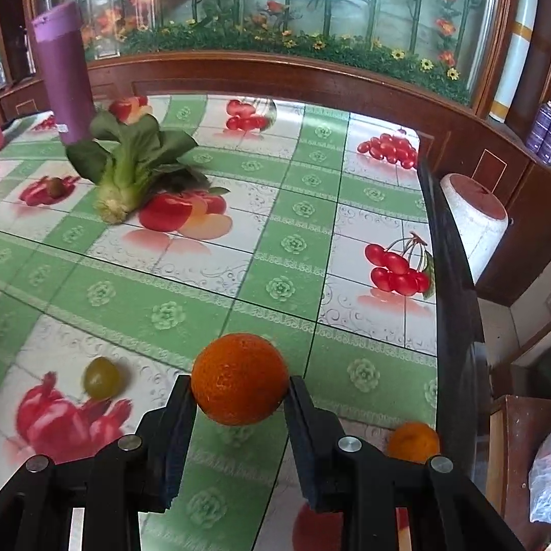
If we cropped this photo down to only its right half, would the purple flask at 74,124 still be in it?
no

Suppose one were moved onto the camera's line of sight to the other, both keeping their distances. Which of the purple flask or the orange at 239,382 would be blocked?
the purple flask

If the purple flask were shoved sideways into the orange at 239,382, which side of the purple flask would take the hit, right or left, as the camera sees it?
right

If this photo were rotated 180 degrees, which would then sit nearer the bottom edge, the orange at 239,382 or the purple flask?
the purple flask

